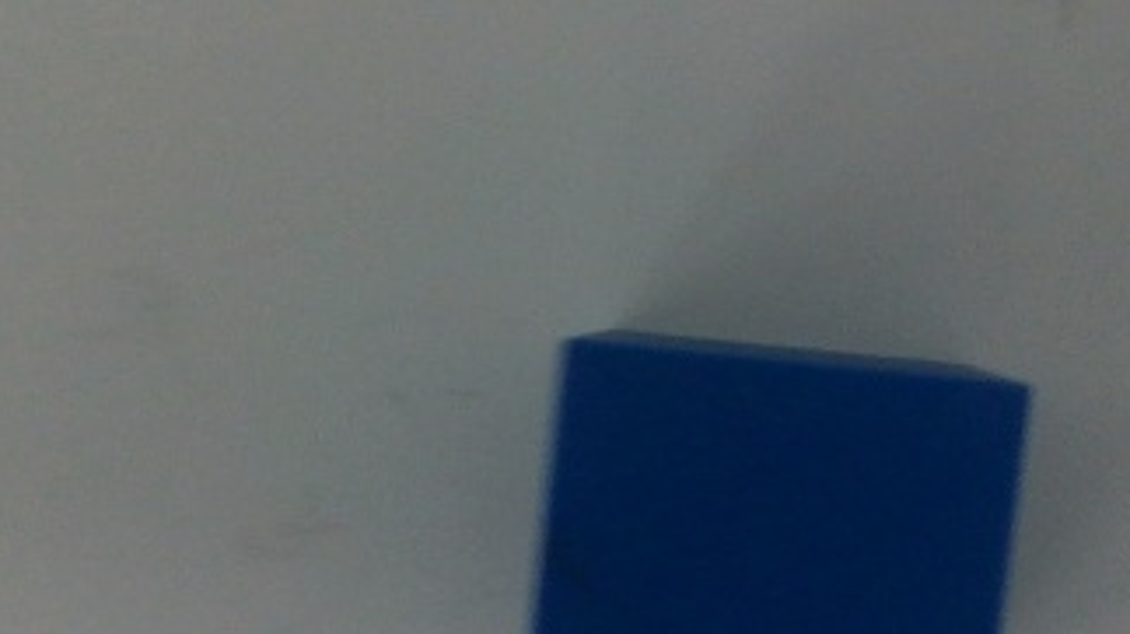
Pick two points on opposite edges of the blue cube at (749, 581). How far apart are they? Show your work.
True size: about 4.7 cm
Endpoints: (540, 556), (1002, 613)
Apparent size = sqrt((1002 - 540)^2 + (613 - 556)^2) = 466 px
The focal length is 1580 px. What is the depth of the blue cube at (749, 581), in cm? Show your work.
Depth = focal length * true size / apparent size = 1580 * 4.7 / 466 = 15.9 cm
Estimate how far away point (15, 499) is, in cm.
22.3
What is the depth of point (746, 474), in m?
0.16
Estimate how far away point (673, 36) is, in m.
0.21
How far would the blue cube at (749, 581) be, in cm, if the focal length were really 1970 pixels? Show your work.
Depth = focal length * true size / apparent size = 1970 * 4.7 / 466 = 19.9 cm
